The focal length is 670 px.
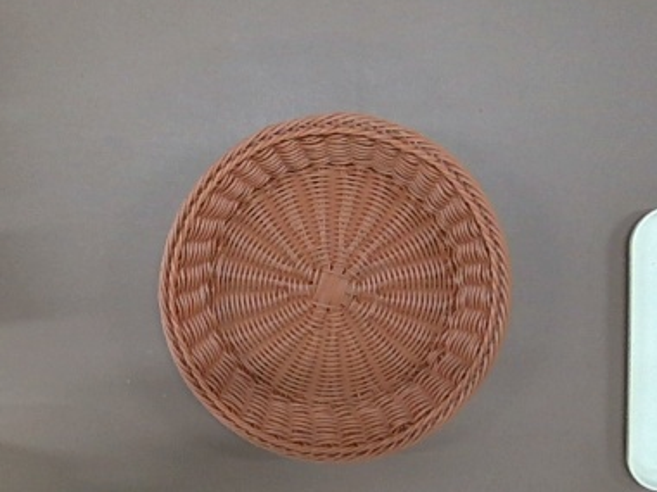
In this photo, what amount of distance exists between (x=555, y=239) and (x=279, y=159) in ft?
0.849

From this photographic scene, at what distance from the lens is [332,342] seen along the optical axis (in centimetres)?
60.5

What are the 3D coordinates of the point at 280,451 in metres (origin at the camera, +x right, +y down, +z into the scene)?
(-0.041, 0.179, 0.567)

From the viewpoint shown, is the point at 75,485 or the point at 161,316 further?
the point at 75,485

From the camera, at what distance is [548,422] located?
62.8 cm

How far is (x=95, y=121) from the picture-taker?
0.602m

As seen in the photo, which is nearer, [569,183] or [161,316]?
[161,316]

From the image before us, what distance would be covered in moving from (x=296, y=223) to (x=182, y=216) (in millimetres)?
103

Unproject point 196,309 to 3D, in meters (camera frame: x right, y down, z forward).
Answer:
(-0.117, 0.057, 0.583)

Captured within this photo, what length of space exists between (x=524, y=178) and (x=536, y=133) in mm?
40

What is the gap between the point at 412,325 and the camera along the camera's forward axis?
23.87 inches

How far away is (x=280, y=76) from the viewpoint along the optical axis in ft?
1.990

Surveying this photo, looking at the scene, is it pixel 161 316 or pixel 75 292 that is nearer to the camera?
pixel 161 316

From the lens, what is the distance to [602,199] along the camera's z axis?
0.622 metres

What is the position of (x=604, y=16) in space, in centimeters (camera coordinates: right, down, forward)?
(23.5, -19.4, 61.6)

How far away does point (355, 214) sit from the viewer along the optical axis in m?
0.601

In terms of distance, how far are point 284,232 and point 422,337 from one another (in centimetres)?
15.6

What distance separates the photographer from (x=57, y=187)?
1.978ft

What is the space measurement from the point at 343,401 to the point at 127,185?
0.910ft

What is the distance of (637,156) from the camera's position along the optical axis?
0.622m

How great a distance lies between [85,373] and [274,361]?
0.592 ft
